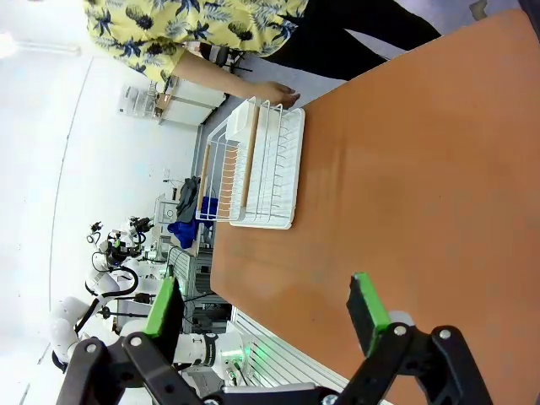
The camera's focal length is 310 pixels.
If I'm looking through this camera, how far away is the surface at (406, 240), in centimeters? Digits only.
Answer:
44.3
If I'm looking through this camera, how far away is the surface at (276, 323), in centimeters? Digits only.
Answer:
73.8
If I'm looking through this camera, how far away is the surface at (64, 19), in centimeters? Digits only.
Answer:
360.6
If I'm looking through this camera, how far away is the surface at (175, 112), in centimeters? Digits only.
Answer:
542.7
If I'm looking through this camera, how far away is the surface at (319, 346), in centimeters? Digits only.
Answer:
57.6
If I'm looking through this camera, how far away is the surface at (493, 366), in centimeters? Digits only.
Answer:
26.7
